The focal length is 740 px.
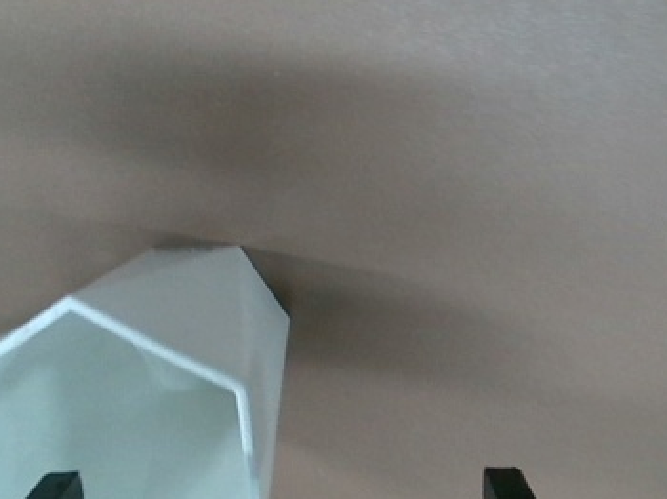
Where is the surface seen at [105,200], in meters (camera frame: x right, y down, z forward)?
(-0.080, -0.017, 0.259)

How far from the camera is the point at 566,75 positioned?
234 millimetres

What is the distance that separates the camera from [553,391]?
0.263 meters

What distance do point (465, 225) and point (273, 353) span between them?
0.257 feet

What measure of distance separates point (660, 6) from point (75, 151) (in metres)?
0.199

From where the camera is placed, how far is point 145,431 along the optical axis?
0.243m

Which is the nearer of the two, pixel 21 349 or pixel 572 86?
pixel 21 349

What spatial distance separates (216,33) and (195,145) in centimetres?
3.8

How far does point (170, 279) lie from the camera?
21.2 cm

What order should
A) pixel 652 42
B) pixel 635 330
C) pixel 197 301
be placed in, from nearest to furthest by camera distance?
1. pixel 197 301
2. pixel 652 42
3. pixel 635 330

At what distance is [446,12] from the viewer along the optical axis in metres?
0.232

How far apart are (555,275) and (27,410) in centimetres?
17.1

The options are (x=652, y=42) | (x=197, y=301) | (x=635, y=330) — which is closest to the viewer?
(x=197, y=301)

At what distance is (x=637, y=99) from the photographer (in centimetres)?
23.4

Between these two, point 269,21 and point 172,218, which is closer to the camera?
point 269,21

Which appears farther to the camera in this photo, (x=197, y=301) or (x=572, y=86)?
(x=572, y=86)

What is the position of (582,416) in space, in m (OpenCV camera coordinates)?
(0.088, 0.059, 0.264)

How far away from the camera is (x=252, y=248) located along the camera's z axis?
0.850 feet

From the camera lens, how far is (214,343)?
179 mm

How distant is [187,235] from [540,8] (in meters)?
0.140

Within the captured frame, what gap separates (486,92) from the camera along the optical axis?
9.37 inches

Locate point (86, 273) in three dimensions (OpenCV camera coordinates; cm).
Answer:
(-8.9, 0.8, 26.7)
